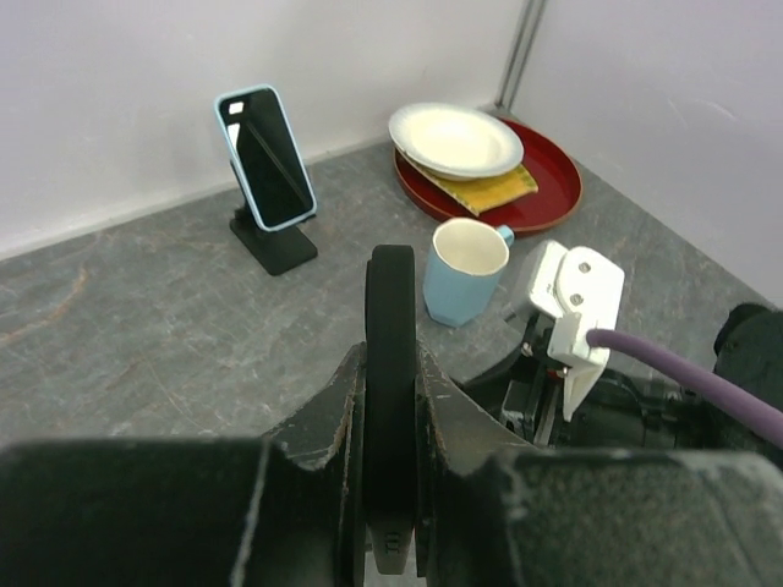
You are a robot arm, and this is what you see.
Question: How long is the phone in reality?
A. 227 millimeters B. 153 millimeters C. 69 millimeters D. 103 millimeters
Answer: B

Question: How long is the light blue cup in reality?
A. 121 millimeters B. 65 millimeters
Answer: A

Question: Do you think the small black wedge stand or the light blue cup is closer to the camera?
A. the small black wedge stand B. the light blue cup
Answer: B

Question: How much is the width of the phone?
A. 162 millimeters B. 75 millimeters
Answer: B

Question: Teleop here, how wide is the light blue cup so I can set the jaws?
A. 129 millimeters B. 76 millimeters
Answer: B

